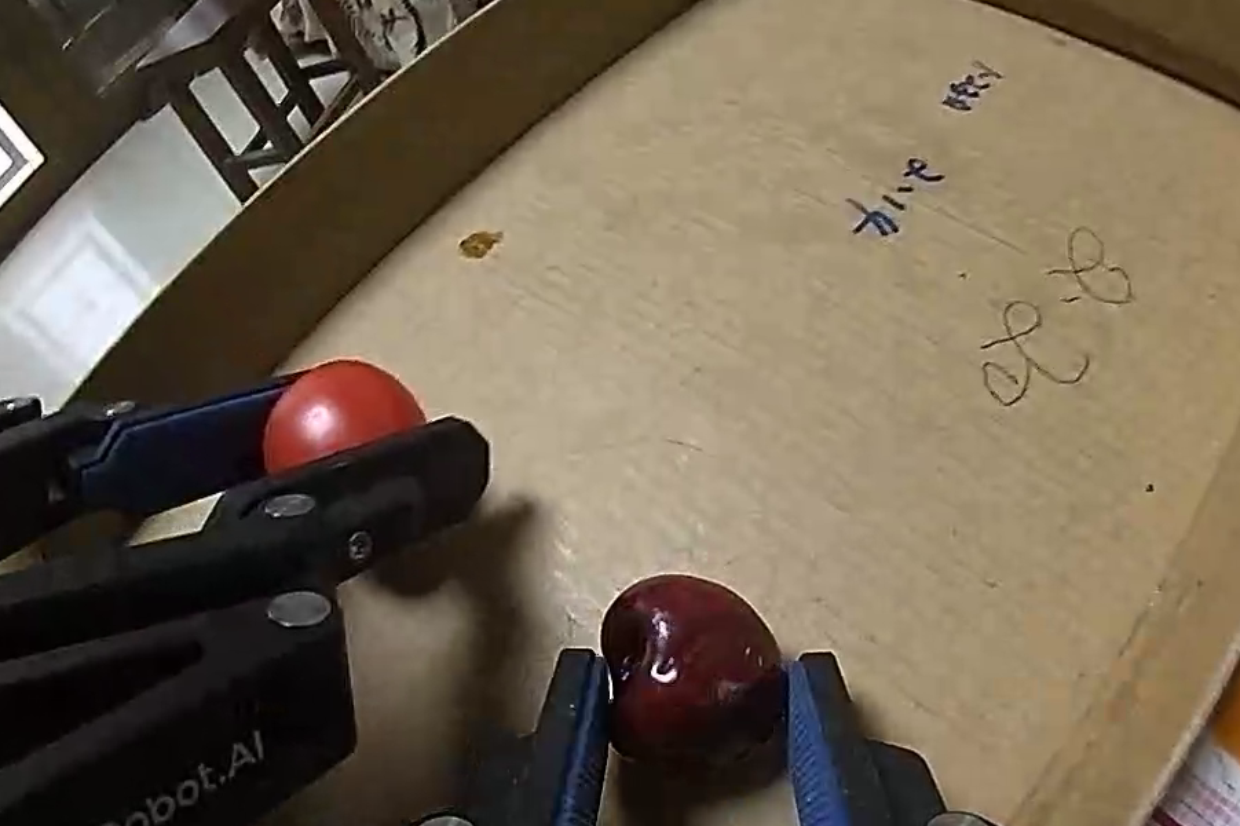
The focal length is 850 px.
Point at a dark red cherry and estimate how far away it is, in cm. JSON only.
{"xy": [692, 664], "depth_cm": 11.4}
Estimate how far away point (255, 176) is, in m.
1.61
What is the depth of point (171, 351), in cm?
17.8
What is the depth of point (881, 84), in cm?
20.1
